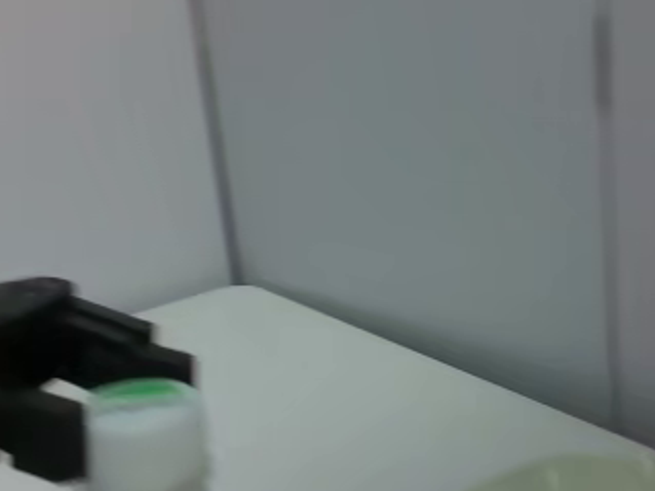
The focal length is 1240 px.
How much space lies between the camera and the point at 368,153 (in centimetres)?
80.7

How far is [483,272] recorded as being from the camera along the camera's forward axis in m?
0.743

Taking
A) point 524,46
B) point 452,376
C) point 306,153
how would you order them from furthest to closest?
point 306,153
point 452,376
point 524,46

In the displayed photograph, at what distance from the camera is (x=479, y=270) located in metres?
0.745

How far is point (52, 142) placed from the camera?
900 millimetres

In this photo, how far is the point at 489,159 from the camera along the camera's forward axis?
708 mm

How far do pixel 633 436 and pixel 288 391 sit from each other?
21.1 cm

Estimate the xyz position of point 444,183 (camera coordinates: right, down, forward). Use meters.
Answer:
(0.070, -0.037, 0.750)

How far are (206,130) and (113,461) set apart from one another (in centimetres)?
69.2

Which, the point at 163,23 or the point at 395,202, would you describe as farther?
the point at 163,23

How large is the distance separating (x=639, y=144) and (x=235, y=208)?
1.429 ft

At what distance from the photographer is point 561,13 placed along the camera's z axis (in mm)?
631

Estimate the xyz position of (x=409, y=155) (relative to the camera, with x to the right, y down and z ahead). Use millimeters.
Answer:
(51, -56, 771)

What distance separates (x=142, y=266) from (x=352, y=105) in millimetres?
243

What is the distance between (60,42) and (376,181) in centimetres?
25.3

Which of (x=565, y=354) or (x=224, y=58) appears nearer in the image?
(x=565, y=354)

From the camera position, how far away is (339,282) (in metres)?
0.882

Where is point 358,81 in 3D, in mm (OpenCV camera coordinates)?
(20, -104, 796)

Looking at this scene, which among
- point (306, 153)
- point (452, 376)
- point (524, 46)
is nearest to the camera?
point (524, 46)

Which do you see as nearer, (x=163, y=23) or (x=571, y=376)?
(x=571, y=376)

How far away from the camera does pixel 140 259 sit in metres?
0.957

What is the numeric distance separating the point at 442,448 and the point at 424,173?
0.612 feet

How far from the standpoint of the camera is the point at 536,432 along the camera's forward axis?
2.169ft
